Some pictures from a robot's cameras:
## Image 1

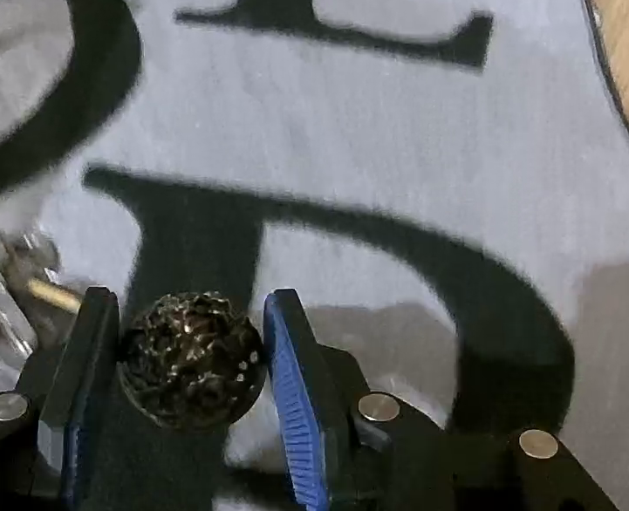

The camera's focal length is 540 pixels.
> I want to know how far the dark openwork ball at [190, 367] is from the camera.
Roughly 10.5 centimetres from the viewpoint.
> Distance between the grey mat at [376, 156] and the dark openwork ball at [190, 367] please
Just about 13.6 centimetres.
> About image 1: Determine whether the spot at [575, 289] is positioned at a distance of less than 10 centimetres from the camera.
No
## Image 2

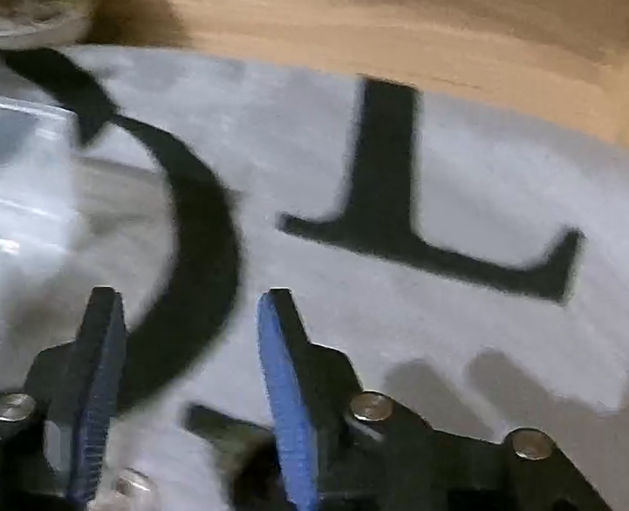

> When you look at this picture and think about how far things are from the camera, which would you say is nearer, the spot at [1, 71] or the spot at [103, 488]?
The spot at [103, 488].
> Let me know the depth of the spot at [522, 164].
32.0 centimetres or so.
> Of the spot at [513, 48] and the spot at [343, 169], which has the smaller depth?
That would be the spot at [343, 169].
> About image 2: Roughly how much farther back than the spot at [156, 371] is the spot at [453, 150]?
The gap is 10.9 centimetres.
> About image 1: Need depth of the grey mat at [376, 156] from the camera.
It's roughly 21.5 centimetres from the lens.
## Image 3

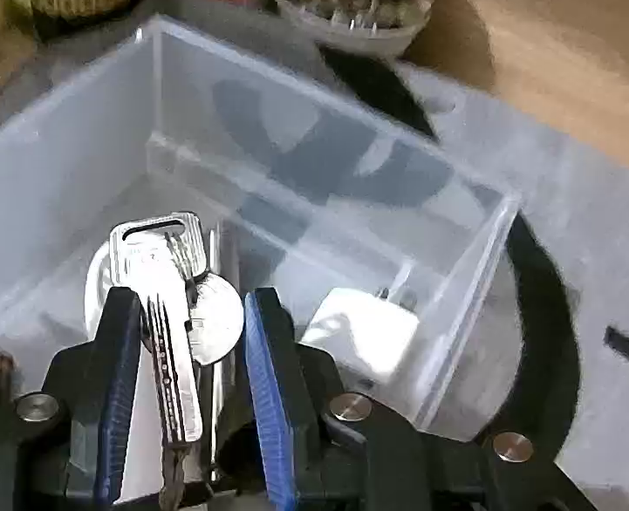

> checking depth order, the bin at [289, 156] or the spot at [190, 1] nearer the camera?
The bin at [289, 156], I think.
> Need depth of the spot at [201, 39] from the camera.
That's 20.2 centimetres.
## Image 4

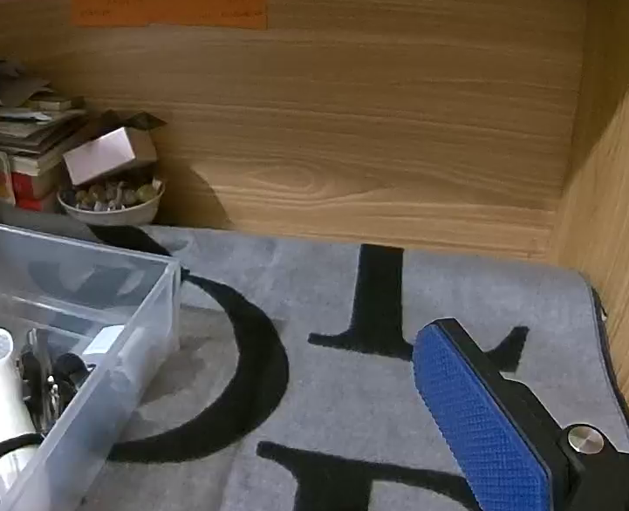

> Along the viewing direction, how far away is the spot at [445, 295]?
About 45.8 centimetres from the camera.
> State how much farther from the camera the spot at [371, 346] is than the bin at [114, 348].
About 12.8 centimetres.
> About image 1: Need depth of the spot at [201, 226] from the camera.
Looks like 18.5 centimetres.
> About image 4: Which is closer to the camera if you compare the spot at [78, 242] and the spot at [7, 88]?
The spot at [78, 242], it seems.
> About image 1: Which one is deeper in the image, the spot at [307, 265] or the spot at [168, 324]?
The farther one is the spot at [307, 265].
